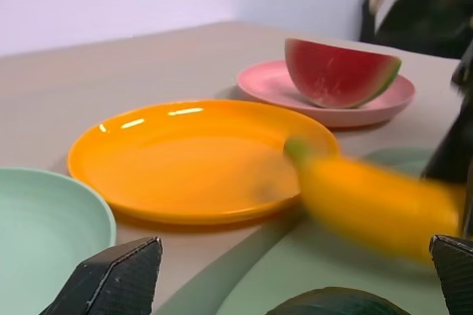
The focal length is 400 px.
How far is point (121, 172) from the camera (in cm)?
27.0
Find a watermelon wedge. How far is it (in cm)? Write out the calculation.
Position in the image: (337, 77)
Edge pixels: (287, 69), (387, 87)
Apparent span = √((387 - 287)² + (87 - 69)²) = 102 px
Actual span ≈ 9.7 cm
Depth = focal length · actual span / apparent span = 400 · 9.7 / 102 = 38.0 cm
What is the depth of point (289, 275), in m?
0.179
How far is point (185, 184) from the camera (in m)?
0.261
